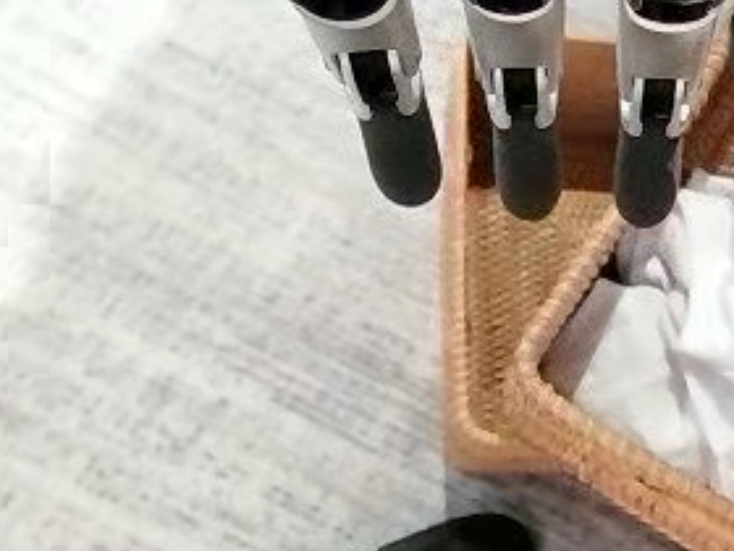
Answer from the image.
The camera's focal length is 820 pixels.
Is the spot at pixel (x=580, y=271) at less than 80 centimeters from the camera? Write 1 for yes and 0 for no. 1
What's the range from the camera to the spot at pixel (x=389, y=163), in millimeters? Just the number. 175
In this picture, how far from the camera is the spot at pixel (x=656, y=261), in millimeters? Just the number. 436
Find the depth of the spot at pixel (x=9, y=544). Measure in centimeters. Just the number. 60.2
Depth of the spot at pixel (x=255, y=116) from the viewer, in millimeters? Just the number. 703
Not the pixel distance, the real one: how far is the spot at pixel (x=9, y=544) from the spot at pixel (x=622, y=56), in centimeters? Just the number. 57.4
